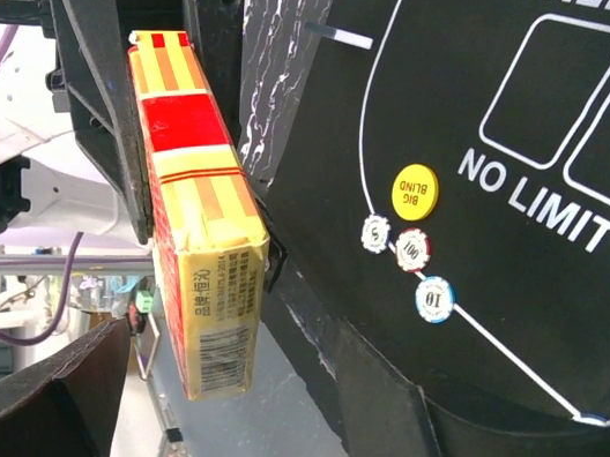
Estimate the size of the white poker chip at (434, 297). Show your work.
Actual span ≈ 4.0 cm
Opposite edges: (434, 276), (434, 322)
Span in pixels = 322 − 276 = 46 px
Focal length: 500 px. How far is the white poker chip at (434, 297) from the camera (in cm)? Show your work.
Distance from the camera = focal length × actual span ÷ span in pixels = 500 × 4.0 ÷ 46 = 43.5 cm
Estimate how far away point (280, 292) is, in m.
0.657
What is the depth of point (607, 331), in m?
0.313
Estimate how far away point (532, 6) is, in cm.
35.8
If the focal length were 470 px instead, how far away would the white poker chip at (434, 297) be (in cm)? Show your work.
Distance from the camera = focal length × actual span ÷ span in pixels = 470 × 4.0 ÷ 46 = 40.9 cm
